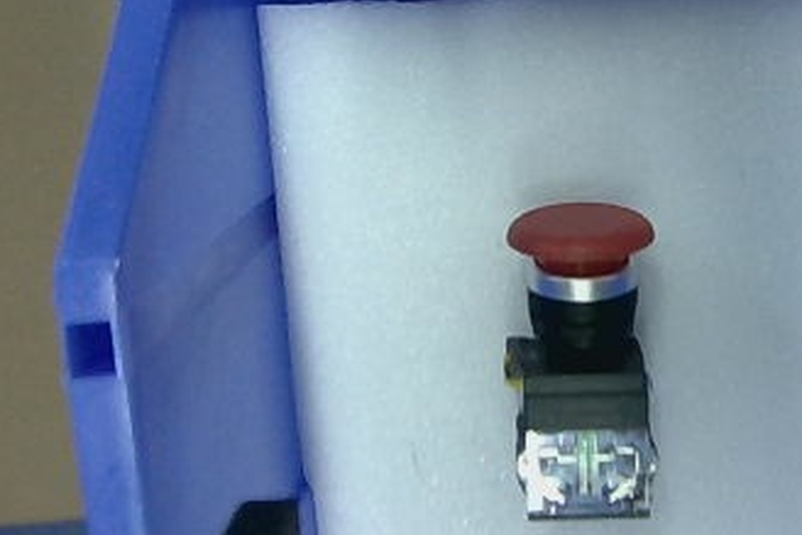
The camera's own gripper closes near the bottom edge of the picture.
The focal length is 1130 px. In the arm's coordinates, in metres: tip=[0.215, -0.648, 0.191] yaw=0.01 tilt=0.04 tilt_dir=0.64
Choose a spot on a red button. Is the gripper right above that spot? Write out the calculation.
Red button: at (570, 238)
Spot straight below the gripper: (604, 298)
Offset right in the image ≈ -0.008 m
Offset up in the image ≈ 0.016 m
Image right, in the arm's axes = (cos(yaw), sin(yaw)) = (cos(0.01), sin(0.01)) = (1.000, 0.010)
Image up, in the arm's axes = (-sin(yaw), cos(yaw)) = (-0.010, 1.000)
Move = offset right × image right + offset up × image up = -0.008 × (1.000, 0.010) + 0.016 × (-0.010, 1.000) = (-0.008, 0.016) m
Target = tip + move = (0.215, -0.648) + (-0.008, 0.016) = (0.207, -0.632) m
Distance to move = √((-0.008)² + 0.016²) = 0.018 m
Lined up (within 0.02 m)? 0.018 < 0.02, so yes
